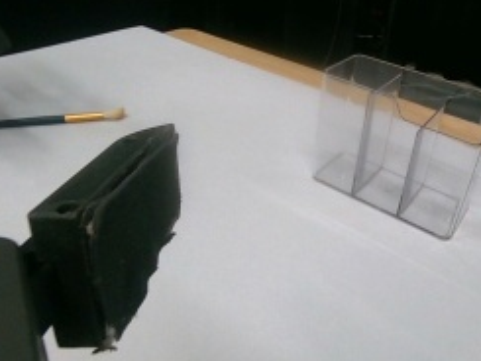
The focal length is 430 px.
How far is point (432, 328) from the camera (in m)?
0.256
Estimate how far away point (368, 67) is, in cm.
36.2
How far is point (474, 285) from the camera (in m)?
0.288
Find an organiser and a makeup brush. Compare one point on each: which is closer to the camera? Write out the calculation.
Organiser: pixel (407, 122), depth ≈ 30.4 cm
Makeup brush: pixel (116, 114), depth ≈ 43.4 cm
Depths: 30.4 < 43.4
Answer: organiser
